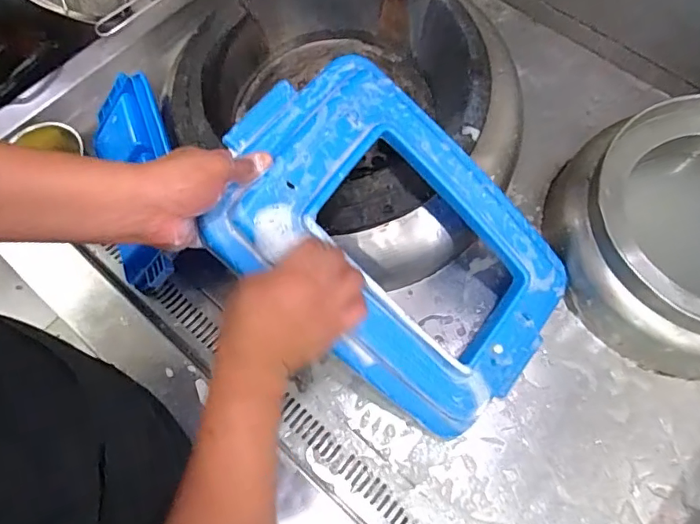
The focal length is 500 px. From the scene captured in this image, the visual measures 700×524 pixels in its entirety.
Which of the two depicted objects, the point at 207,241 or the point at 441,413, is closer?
the point at 207,241

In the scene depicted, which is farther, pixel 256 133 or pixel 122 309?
pixel 122 309

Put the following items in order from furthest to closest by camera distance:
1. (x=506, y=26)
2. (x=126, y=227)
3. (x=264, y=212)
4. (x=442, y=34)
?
(x=506, y=26) > (x=442, y=34) > (x=264, y=212) > (x=126, y=227)

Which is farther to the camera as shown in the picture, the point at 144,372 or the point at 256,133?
the point at 144,372

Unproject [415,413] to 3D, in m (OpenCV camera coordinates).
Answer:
(0.077, 0.179, 0.598)

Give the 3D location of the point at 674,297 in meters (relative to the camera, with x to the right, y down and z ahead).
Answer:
(0.386, 0.043, 0.598)

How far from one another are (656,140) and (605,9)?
1.209ft

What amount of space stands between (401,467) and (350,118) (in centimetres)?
43.5

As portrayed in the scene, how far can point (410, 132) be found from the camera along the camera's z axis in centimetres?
56.3

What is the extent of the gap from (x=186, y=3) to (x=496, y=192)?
642 mm

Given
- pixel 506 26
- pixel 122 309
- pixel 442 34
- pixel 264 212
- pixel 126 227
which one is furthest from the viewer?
pixel 506 26

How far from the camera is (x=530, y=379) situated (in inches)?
26.58

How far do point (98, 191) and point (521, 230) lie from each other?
0.47m

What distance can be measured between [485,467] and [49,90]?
0.88m

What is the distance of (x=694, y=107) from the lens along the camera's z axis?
25.90 inches

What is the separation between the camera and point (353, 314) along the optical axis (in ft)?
1.50

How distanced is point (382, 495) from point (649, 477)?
33.4cm

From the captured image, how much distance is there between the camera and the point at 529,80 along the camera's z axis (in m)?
0.87

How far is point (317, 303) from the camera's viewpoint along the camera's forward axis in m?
0.44

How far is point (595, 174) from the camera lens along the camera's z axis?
668mm

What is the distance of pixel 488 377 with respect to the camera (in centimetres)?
60.2

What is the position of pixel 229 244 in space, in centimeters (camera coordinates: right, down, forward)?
(-11.8, -1.7, 49.3)

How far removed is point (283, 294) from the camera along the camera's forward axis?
1.411ft
